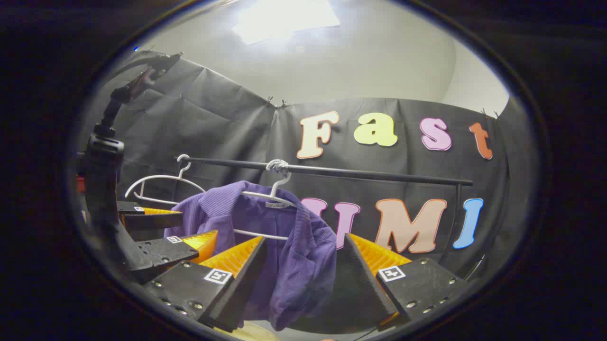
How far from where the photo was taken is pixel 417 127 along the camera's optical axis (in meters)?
0.627

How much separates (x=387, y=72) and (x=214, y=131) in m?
1.240

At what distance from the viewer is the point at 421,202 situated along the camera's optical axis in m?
0.505

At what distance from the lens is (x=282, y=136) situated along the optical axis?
98.8cm

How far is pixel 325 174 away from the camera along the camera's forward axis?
0.314 meters

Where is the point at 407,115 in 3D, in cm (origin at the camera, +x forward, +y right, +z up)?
(67.7, 60.4, 39.3)

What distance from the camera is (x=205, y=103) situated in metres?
0.652

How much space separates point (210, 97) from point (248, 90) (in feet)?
1.203

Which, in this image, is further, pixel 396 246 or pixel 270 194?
pixel 396 246

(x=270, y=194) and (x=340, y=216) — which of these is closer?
(x=270, y=194)

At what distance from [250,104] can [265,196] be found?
954 mm

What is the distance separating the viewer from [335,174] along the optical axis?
1.014 feet

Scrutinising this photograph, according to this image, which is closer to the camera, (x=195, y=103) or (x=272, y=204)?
(x=272, y=204)

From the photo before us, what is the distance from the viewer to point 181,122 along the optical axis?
53.3 centimetres

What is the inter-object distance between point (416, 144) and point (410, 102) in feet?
1.267

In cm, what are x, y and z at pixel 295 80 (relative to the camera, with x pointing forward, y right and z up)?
(103.0, -7.6, 88.5)

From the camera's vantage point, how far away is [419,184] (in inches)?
21.08
